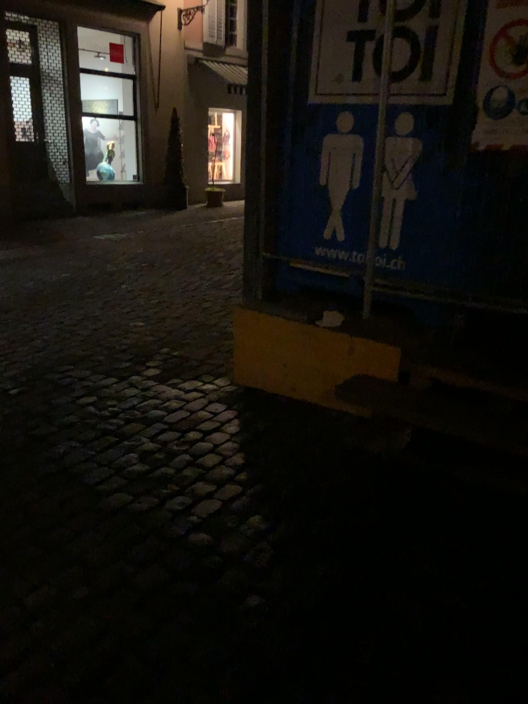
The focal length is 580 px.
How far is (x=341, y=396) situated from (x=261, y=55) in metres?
1.88

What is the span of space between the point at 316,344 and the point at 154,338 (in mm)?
1763

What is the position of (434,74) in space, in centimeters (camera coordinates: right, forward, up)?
(76, 258, 119)

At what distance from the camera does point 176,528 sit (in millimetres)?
2262

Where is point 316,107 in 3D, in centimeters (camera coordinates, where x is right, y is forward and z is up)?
(27, 298, 121)

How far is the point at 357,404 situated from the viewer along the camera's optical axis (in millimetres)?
2756

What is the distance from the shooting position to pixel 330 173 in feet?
9.88

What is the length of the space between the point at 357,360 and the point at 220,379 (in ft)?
3.39

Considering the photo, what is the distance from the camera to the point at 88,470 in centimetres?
273

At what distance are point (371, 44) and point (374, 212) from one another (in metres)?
0.77

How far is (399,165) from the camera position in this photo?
2791 millimetres

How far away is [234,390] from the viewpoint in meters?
3.51

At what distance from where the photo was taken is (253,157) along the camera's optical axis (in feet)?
11.2

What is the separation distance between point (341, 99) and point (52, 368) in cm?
255

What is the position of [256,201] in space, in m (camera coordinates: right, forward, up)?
(-0.04, 3.53, 0.87)

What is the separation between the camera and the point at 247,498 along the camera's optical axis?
2.44m

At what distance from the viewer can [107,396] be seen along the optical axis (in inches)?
139
